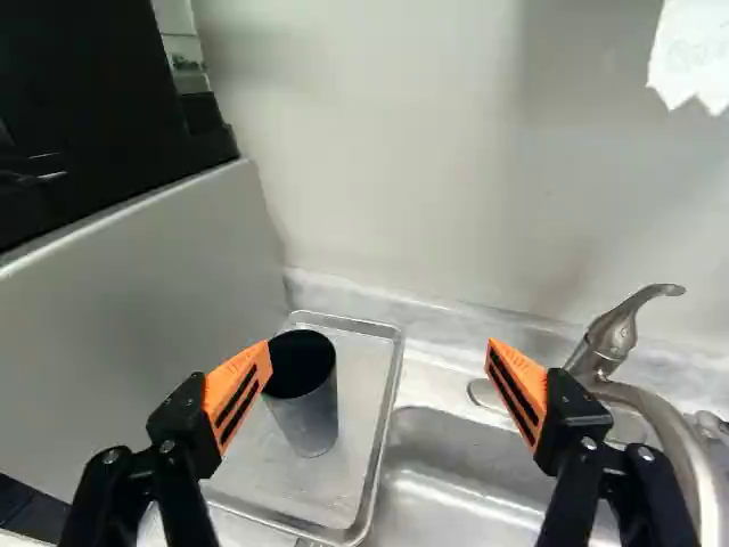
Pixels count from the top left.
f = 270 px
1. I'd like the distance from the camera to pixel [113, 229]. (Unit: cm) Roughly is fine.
Approximately 21 centimetres.
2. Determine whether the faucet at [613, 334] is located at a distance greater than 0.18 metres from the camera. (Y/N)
Y
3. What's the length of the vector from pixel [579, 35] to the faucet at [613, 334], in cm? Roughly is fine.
32 centimetres or so.
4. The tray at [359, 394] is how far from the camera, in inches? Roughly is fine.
Looks like 17 inches.
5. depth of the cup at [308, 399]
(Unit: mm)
About 265 millimetres.
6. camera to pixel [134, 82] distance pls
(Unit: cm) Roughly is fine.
22 centimetres or so.
